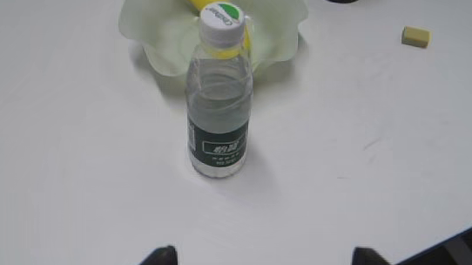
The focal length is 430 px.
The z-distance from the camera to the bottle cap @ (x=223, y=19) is 12 in.
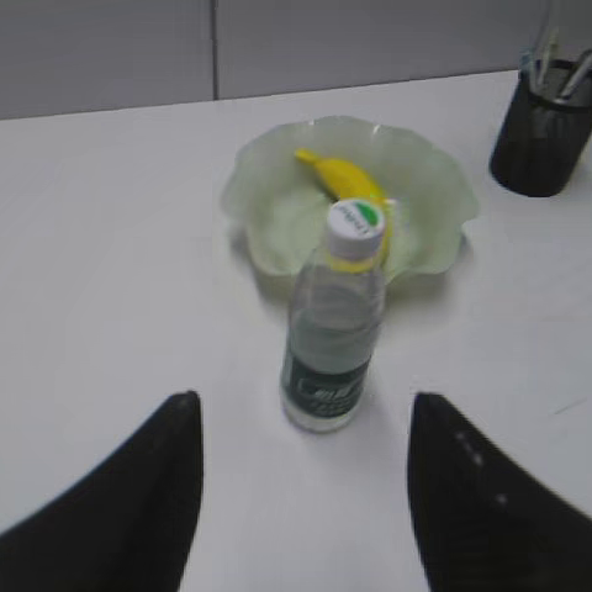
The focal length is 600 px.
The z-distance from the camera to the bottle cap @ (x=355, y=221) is 12 in.
